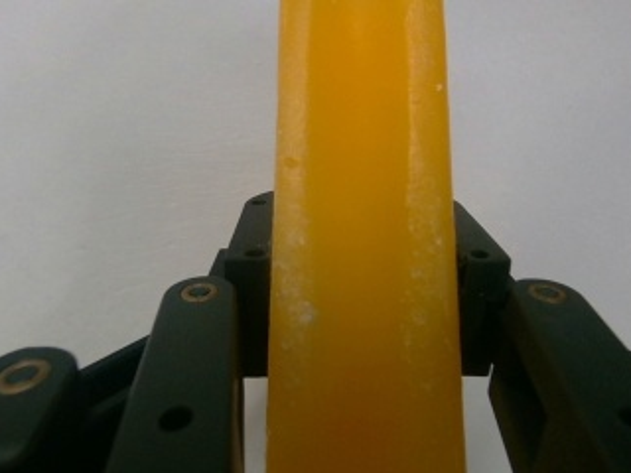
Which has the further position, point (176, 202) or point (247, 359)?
point (176, 202)

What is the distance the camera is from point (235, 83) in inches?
6.55

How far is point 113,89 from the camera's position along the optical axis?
0.163 meters

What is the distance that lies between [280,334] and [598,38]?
19.8 cm

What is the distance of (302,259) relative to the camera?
0.076 m

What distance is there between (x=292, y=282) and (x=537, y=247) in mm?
126

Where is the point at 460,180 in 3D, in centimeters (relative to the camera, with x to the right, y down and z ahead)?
(5.7, -2.2, 16.6)

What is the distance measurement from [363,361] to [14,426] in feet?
0.157

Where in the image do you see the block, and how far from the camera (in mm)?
(361,198), 77 mm

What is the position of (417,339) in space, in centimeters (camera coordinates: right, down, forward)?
(1.7, 1.7, 7.1)

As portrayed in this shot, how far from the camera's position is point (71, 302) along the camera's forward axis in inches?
5.83

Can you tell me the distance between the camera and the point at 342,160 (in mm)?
78

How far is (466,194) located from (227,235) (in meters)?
0.092

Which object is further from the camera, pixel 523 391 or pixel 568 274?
pixel 568 274

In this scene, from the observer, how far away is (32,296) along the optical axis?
5.81 inches

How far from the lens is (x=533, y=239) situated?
0.164 metres

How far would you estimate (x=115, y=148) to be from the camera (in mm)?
159
